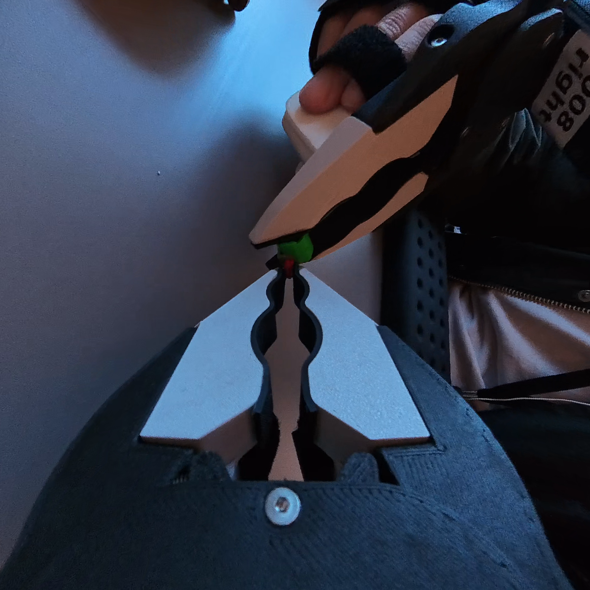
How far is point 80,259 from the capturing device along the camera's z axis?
11.2 centimetres

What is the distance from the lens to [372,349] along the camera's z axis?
8.7 centimetres

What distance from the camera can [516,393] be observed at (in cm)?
30.0

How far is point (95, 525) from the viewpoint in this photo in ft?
0.155

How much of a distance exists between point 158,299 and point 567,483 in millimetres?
359

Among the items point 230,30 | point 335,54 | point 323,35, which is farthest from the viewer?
point 230,30

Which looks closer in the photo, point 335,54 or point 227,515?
point 227,515

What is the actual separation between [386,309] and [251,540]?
0.223 m

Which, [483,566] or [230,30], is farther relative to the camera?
[230,30]

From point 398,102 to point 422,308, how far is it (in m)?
0.188

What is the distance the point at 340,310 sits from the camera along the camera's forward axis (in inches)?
4.08

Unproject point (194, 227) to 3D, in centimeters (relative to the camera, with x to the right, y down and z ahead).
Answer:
(-5.0, -3.3, 14.8)

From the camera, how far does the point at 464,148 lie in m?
0.159

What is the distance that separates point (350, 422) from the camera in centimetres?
6.7

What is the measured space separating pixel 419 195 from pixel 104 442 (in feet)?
0.616

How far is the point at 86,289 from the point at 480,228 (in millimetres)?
415

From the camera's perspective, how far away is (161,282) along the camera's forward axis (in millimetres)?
132

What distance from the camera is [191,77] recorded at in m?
0.162

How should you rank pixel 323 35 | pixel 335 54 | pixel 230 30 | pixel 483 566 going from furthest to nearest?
pixel 230 30 → pixel 323 35 → pixel 335 54 → pixel 483 566

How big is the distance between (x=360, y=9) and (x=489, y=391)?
0.340 m

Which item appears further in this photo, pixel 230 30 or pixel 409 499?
pixel 230 30

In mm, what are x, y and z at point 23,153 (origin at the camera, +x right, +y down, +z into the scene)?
(-97, -50, 106)

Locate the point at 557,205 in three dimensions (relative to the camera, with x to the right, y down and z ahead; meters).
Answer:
(0.272, -0.093, 0.316)
